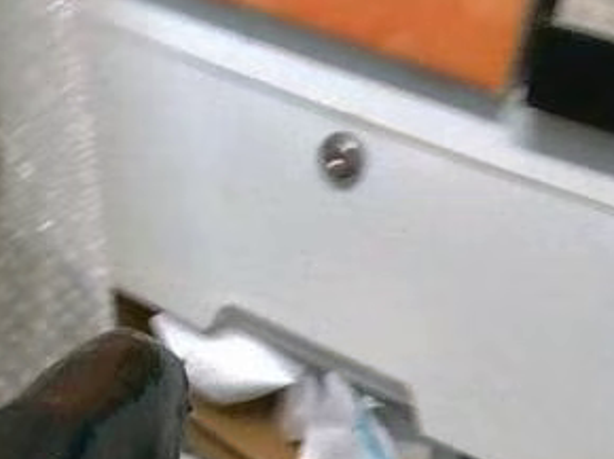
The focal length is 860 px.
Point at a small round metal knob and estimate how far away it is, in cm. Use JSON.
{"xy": [337, 161], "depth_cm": 37.8}
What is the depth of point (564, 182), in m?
0.34
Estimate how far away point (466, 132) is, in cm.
34.6
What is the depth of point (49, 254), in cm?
44.4
